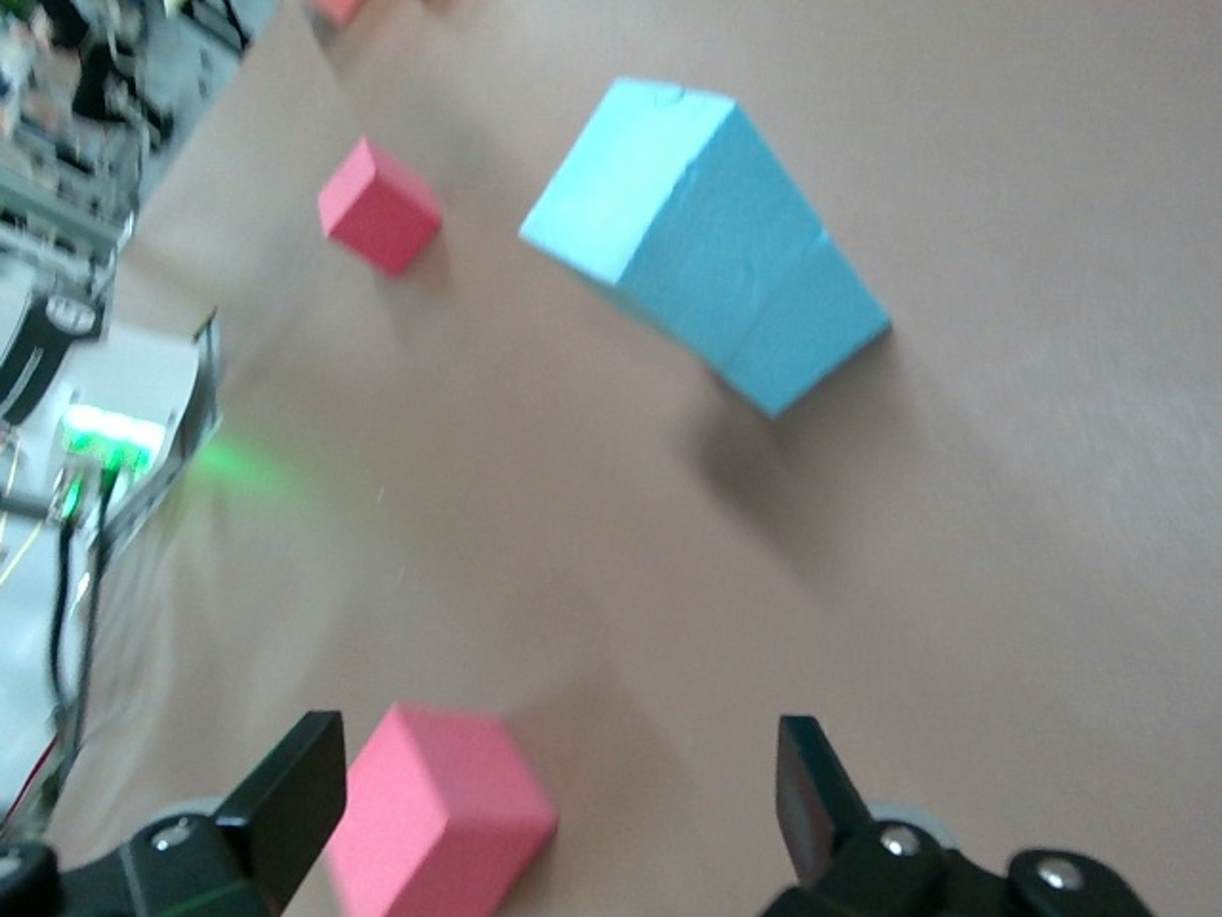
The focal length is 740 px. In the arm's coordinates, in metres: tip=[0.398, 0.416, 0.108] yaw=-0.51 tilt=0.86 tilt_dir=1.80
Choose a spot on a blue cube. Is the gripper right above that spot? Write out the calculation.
Blue cube: at (673, 209)
Going straight down, the gripper lands at: (797, 764)
Gap right in the image ≈ 0.035 m (measured parallel to the ground, though from here the point appears left of the landing spot)
Gap up in the image ≈ 0.136 m
Image right, in the arm's axes = (cos(yaw), sin(yaw)) = (cos(-0.51), sin(-0.51)) = (0.873, -0.488)
Image up, in the arm's axes = (-sin(yaw), cos(yaw)) = (0.488, 0.873)
Move = gap right · image right + gap up · image up = 0.035 · (0.873, -0.488) + 0.136 · (0.488, 0.873) = (0.097, 0.102) m
New position = tip + move = (0.398, 0.416) + (0.097, 0.102) = (0.495, 0.518) m
Distance to move = √(0.097² + 0.102²) = 0.141 m
Lined up (within 0.02 m)? 0.141 ≥ 0.02, so no
